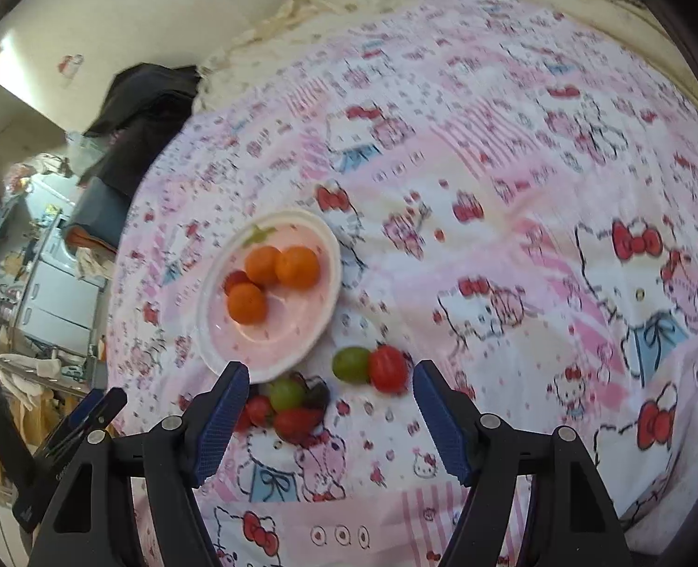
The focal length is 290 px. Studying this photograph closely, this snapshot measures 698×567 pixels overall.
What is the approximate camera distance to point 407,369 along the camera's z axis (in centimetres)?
20.0

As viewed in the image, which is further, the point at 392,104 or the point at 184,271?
the point at 184,271

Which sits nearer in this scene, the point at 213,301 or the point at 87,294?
the point at 213,301

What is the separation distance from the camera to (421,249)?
0.242 m

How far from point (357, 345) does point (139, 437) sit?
0.578 ft

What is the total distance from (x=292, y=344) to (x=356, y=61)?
500 mm

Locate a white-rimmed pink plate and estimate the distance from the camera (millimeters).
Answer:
(268, 350), 278 millimeters

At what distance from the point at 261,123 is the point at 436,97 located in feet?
1.103

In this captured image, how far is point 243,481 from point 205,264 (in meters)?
0.278

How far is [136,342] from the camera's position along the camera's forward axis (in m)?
0.361

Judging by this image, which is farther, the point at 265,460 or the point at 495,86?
the point at 495,86

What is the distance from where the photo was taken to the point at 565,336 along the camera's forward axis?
146 millimetres

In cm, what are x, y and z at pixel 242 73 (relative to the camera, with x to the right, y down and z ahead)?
(-37.9, -79.4, 80.3)

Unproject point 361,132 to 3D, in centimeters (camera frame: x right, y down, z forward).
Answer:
(1.8, -19.1, 32.6)

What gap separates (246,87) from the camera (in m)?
0.707

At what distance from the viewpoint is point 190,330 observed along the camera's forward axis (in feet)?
1.106

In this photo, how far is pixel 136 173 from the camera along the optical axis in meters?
0.602

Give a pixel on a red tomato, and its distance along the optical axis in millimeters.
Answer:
[387,368], 195 millimeters

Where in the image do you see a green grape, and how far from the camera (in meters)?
[352, 364], 0.210 meters

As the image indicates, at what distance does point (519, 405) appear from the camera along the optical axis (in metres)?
0.151
